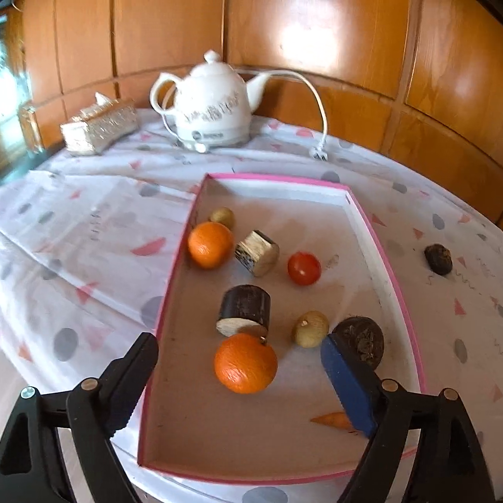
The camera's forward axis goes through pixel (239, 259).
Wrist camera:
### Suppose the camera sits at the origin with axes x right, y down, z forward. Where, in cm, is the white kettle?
(-4.3, -27.5, 33.4)

